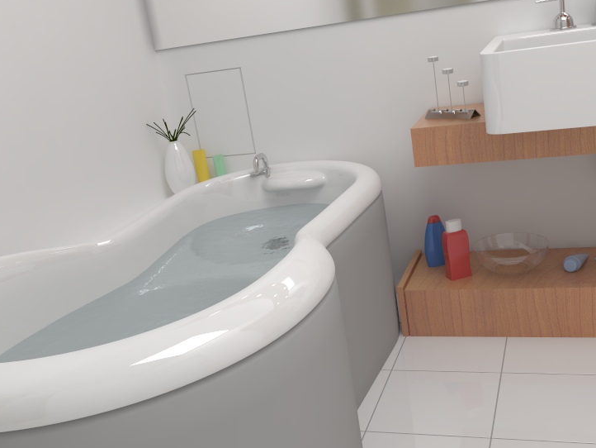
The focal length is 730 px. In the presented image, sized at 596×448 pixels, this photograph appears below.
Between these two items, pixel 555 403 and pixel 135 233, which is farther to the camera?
pixel 135 233

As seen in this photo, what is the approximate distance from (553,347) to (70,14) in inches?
73.3

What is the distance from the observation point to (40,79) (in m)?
2.23

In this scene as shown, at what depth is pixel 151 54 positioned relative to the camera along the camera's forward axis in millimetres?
2818

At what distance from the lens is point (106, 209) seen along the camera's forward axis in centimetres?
251

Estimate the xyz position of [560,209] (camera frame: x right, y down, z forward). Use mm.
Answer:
(914, -50, 2535)

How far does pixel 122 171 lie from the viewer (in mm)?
2604

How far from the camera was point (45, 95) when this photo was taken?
2.25 metres

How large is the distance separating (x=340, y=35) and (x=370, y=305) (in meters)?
0.99

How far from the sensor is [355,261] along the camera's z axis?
211cm

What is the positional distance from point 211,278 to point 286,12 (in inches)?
42.7

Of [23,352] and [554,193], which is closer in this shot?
[23,352]

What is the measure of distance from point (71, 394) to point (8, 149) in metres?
1.19

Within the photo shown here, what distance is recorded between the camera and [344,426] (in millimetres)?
1493

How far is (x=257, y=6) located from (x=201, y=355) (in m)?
1.78

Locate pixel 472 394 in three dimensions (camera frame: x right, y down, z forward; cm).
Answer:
(50, 48, 208)

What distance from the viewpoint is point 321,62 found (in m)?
2.65

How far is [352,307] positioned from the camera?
6.81 ft

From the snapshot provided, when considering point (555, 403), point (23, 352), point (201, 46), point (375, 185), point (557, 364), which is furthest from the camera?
point (201, 46)

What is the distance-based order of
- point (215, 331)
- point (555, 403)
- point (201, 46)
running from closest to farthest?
point (215, 331) < point (555, 403) < point (201, 46)

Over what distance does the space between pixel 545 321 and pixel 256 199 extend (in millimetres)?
1099

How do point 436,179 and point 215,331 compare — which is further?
point 436,179

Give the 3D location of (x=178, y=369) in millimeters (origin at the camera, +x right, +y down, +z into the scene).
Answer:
(-187, 228, 1151)
